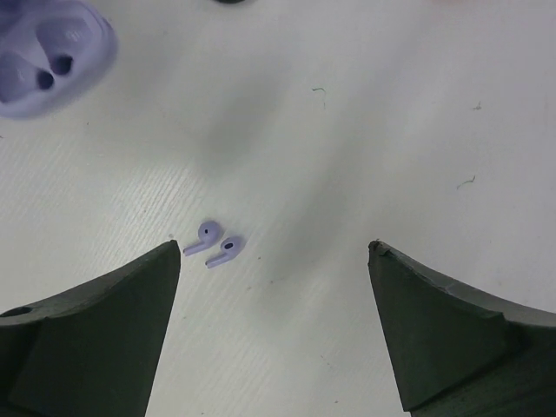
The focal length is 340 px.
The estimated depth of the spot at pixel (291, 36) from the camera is 26cm.
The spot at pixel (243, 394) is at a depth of 26cm.
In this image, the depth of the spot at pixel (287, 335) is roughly 26cm.
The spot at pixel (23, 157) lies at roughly 25cm from the camera.
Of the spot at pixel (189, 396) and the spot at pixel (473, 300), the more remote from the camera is the spot at pixel (189, 396).
